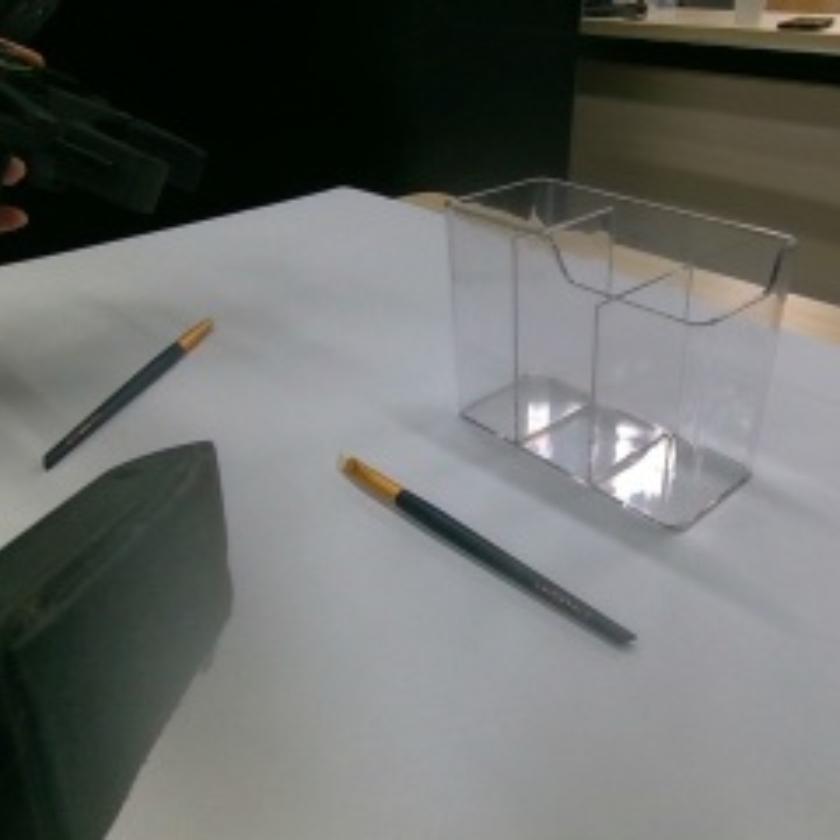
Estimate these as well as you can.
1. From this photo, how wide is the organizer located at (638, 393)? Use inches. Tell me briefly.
That'd be about 5.1 in.
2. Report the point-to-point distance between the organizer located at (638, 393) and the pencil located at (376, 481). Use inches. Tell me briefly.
My estimate is 4.4 in.
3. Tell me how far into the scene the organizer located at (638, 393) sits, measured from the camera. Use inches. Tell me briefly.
Somewhere near 10.5 in.
